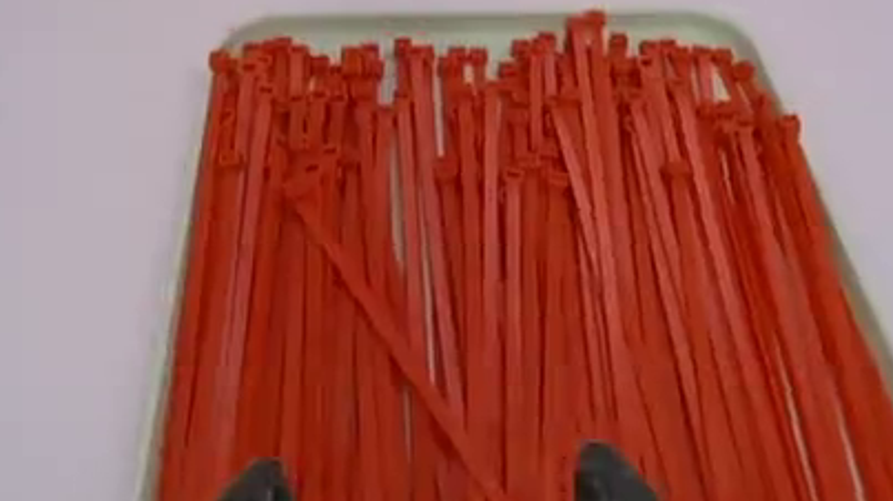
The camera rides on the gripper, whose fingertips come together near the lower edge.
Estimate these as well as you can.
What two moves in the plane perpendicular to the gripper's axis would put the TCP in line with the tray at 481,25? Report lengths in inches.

Right 1.0 inches / down 2.0 inches.

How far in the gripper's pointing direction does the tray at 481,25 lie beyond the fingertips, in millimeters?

~360 millimeters.

